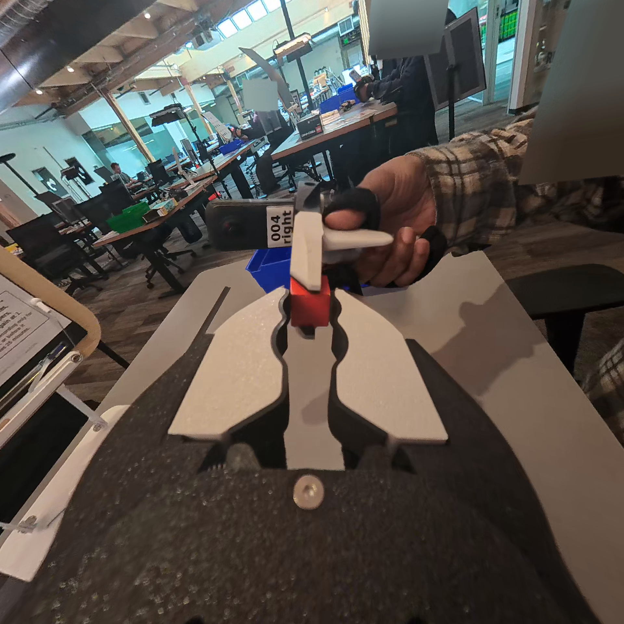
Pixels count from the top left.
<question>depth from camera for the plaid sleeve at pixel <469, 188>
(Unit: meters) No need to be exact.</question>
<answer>0.22 meters</answer>
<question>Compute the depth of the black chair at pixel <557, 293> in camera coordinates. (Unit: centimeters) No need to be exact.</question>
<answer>41 centimeters</answer>
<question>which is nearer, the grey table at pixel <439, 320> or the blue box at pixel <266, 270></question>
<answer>the grey table</answer>
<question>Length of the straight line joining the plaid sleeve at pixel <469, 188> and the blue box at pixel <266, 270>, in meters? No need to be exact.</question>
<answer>0.36 meters</answer>
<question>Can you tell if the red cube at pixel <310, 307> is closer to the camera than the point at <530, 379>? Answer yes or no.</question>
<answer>yes</answer>
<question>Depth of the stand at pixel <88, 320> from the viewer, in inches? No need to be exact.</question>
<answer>16 inches</answer>
